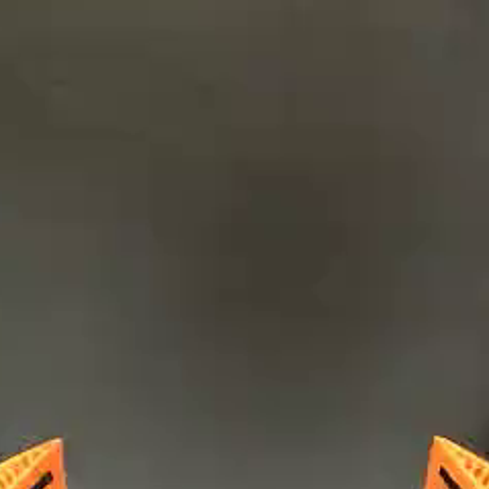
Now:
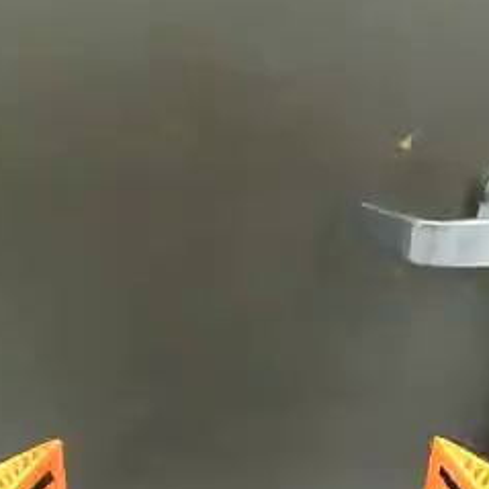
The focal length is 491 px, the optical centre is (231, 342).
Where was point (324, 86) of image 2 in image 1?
out of view
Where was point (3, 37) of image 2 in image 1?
out of view
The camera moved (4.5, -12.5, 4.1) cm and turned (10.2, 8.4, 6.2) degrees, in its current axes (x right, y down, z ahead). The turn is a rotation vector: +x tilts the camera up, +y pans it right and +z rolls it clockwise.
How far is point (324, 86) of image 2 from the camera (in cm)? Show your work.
Same point in image 1: out of view, so can't triangulate
Depth by eye: about 26.8 cm
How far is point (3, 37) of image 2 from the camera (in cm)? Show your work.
Same point in image 1: out of view, so can't triangulate
Depth by eye: about 24.8 cm
